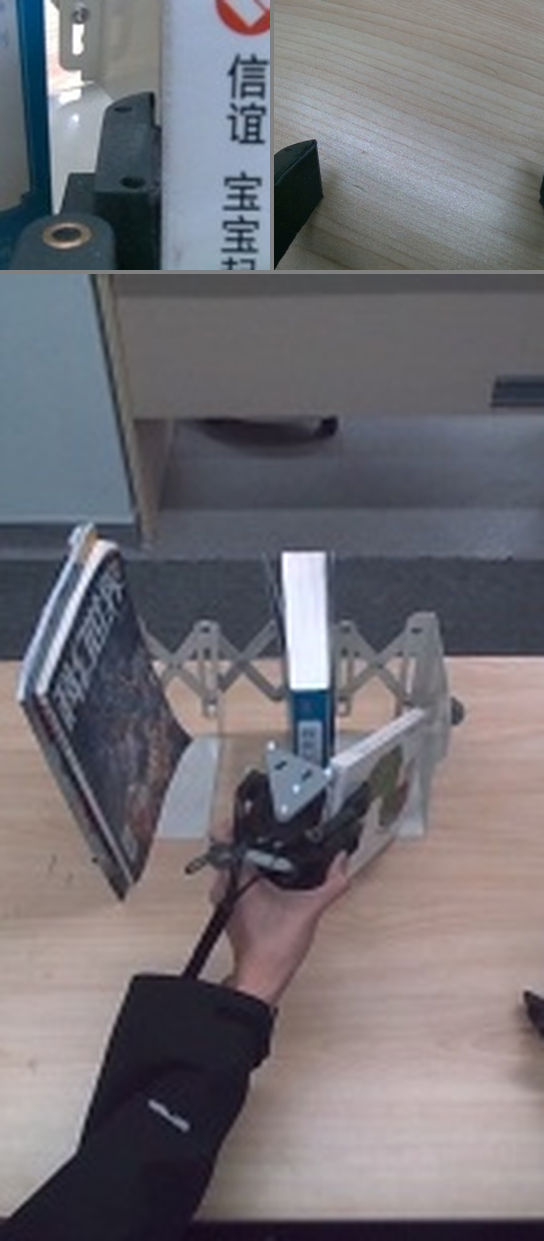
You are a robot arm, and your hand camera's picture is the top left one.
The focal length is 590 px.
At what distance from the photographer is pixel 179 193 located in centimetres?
7.2

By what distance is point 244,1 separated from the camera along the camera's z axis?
6.3 cm

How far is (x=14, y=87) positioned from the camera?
0.10 metres

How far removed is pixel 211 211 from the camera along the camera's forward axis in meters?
0.07

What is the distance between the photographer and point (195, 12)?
0.06 m

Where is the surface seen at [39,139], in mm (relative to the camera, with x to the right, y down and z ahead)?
(-14, 1, 86)

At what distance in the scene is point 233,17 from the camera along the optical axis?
0.06 meters

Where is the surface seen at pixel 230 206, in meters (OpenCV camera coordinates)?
(0.012, 0.009, 0.072)

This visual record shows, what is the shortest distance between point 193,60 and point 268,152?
0.01 meters

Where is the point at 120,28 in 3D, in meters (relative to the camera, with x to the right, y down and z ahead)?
(-0.007, -0.054, 0.295)

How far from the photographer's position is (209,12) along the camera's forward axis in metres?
0.06

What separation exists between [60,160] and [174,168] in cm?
22.3

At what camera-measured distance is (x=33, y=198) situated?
0.09 meters

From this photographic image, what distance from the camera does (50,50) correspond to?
0.36 m

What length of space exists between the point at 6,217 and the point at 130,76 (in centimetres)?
21.4

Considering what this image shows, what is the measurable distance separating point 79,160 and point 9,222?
197 mm
